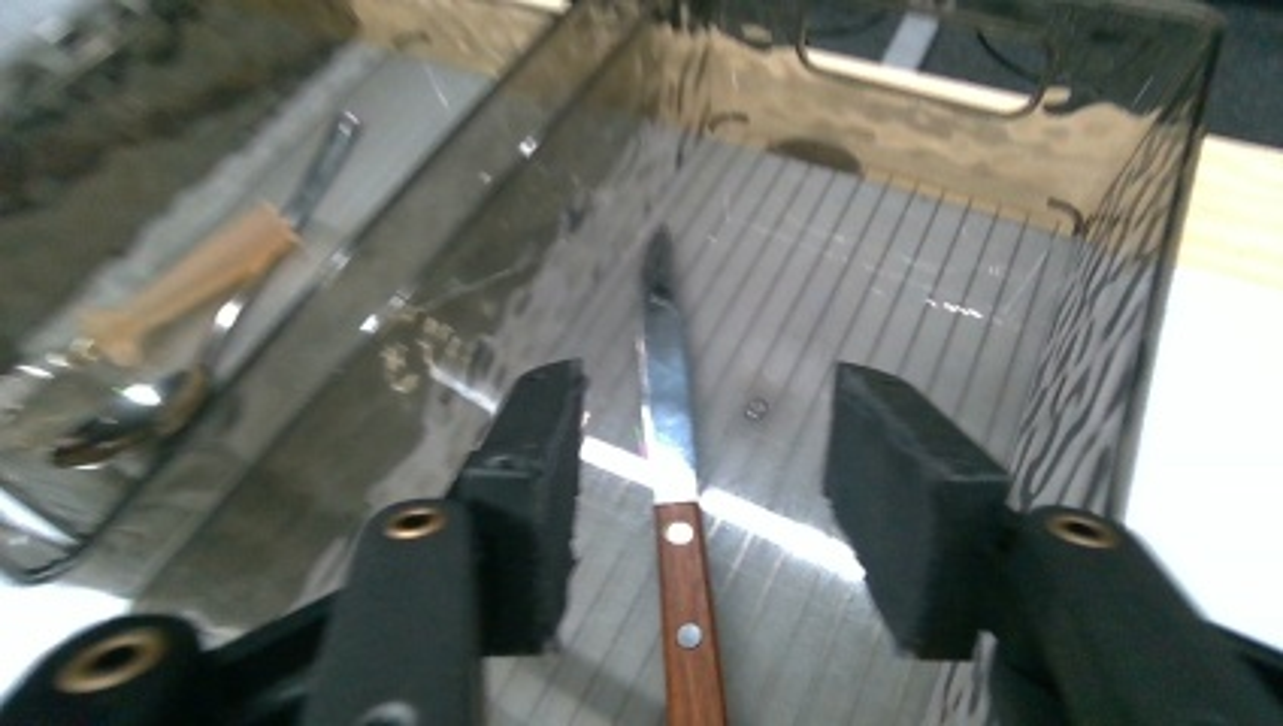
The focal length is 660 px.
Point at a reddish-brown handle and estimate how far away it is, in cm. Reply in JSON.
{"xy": [691, 663], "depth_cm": 16.7}
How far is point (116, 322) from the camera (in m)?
0.24
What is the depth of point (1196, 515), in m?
0.18
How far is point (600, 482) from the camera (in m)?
0.20
